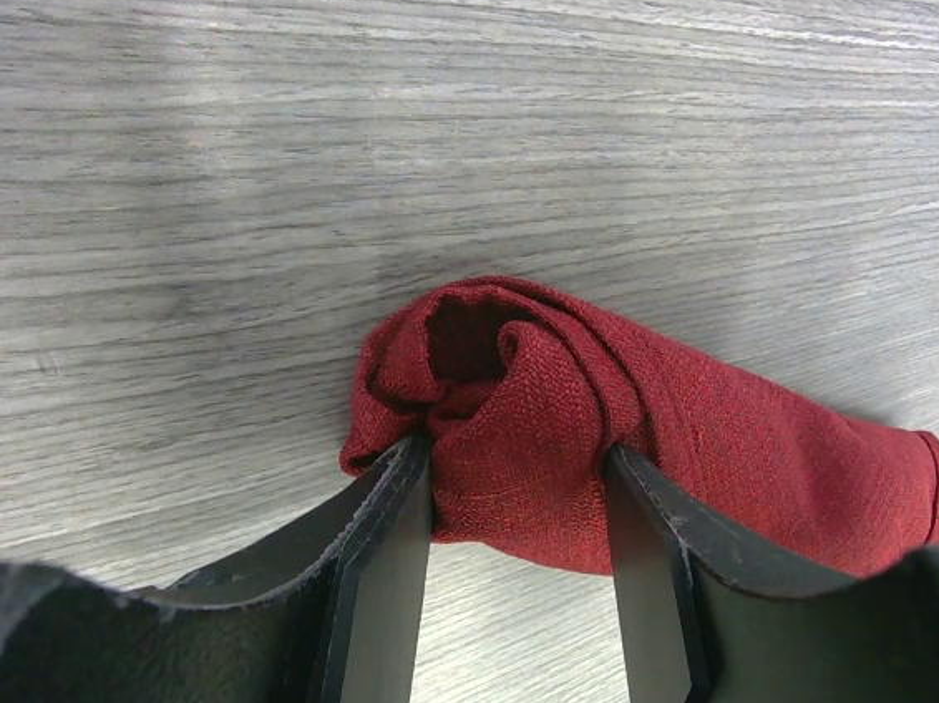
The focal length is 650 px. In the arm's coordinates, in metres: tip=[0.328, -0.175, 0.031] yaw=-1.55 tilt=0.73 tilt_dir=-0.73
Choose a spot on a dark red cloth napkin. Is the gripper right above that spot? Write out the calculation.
Dark red cloth napkin: at (525, 380)
Going straight down, the gripper lands at: (517, 456)
Error right in the picture ≈ -0.005 m
Error up in the picture ≈ 0.023 m
Picture right, in the arm's axes = (cos(yaw), sin(yaw)) = (cos(-1.55), sin(-1.55)) = (0.021, -1.000)
Picture up, in the arm's axes = (-sin(yaw), cos(yaw)) = (1.000, 0.021)
Move = error right × picture right + error up × picture up = -0.005 × (0.021, -1.000) + 0.023 × (1.000, 0.021) = (0.023, 0.005) m
Goal = tip + move = (0.328, -0.175) + (0.023, 0.005) = (0.351, -0.170) m
Length of the move = √(0.023² + 0.005²) = 0.024 m
Lined up (within 0.02 m)? 0.024 ≥ 0.02, so no
